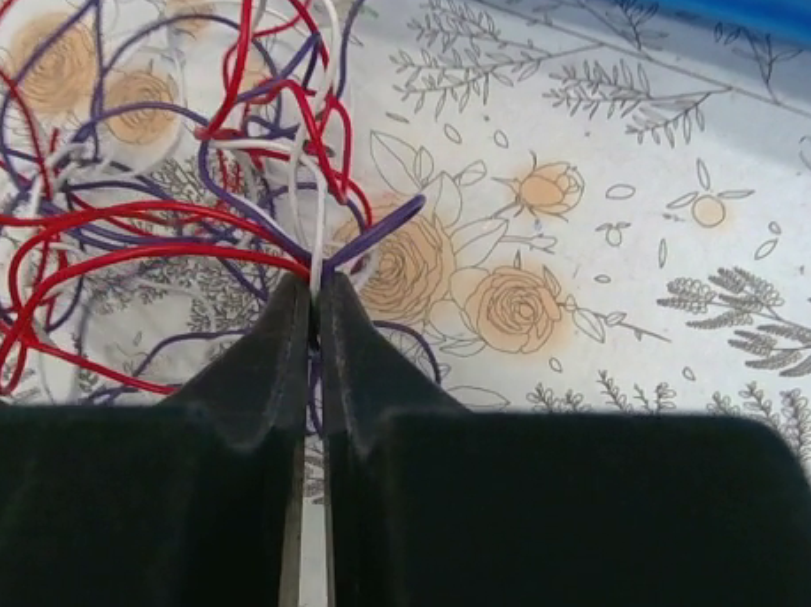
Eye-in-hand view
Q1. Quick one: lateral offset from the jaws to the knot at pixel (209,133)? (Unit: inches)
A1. Left by 1.4in

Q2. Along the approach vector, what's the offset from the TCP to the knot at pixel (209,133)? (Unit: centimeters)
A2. About 8.3cm

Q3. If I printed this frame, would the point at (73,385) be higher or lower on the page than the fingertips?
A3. Lower

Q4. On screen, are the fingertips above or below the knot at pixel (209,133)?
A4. Below

